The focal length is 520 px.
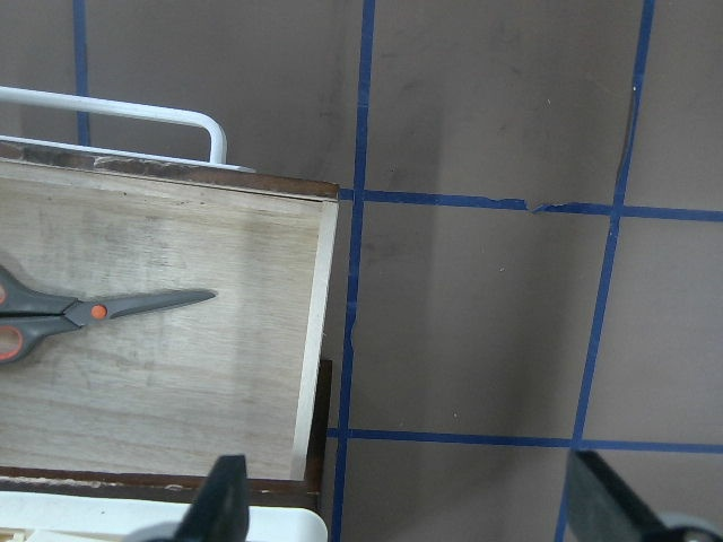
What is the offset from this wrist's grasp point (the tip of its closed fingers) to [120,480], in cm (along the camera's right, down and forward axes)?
(-15.4, 6.3, 14.2)

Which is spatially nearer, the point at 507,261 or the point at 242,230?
the point at 242,230

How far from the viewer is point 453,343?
50.6 cm

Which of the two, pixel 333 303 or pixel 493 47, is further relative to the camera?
pixel 333 303

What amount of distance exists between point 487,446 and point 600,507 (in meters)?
0.431

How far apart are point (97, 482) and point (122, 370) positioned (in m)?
0.088

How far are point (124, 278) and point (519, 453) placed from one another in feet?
1.342

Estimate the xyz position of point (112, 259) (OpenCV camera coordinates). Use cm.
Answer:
(-17.5, -0.6, 35.8)

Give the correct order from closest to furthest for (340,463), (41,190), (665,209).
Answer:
(41,190)
(665,209)
(340,463)

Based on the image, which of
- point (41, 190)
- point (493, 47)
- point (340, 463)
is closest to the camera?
point (41, 190)

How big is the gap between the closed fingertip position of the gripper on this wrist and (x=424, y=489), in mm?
420

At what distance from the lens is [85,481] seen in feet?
0.971

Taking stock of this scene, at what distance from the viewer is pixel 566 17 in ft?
1.452

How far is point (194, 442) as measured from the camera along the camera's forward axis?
0.373m

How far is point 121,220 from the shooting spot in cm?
35.6

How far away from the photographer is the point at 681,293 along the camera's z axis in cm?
49.9

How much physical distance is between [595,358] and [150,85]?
48.4 cm

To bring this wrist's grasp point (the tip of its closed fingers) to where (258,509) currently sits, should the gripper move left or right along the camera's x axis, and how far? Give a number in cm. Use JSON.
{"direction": "left", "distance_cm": 7.4}

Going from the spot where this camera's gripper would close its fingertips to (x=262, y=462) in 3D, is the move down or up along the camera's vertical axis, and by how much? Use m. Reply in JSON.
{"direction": "down", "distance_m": 0.080}

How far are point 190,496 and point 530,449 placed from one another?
0.359 m

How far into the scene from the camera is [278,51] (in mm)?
445

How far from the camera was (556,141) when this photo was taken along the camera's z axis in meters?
0.465

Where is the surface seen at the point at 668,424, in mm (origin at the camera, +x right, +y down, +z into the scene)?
(305, 159, 529)

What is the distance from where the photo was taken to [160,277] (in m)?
0.360

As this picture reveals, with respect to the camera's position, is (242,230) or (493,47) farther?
(493,47)

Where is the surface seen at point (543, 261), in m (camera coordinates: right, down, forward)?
(0.165, -0.006, 0.490)

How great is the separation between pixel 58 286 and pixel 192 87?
0.202m
